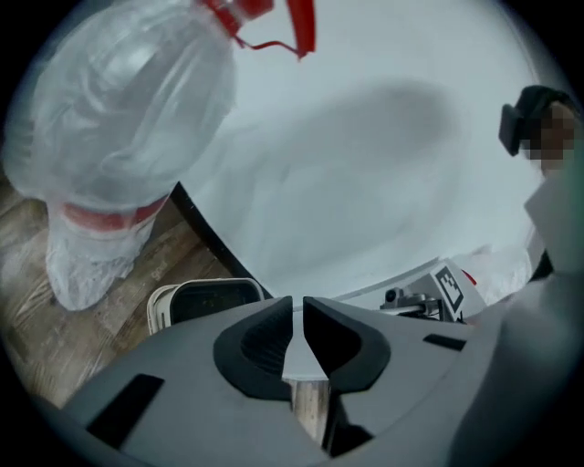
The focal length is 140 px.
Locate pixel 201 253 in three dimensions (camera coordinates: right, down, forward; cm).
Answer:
(-32.9, 7.4, 44.3)

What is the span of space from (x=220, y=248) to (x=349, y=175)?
0.495 m

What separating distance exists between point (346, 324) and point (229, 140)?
0.433 m

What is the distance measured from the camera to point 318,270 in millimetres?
502

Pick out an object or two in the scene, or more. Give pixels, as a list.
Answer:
- tub (205,300)

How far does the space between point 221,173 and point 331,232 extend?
37.4cm

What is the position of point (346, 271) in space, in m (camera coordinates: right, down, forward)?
(0.208, 0.149, 0.500)

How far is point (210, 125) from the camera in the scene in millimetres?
287

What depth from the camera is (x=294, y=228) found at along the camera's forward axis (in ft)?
1.389

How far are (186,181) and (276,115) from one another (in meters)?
0.335

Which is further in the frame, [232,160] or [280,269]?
[280,269]

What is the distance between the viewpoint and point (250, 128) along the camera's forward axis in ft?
0.966

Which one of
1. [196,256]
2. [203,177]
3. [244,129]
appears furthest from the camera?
[196,256]

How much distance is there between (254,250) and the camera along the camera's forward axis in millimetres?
467

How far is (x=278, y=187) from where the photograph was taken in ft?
1.200

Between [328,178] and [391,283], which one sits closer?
[328,178]

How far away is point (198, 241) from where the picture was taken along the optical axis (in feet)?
1.452

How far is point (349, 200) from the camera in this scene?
376 millimetres
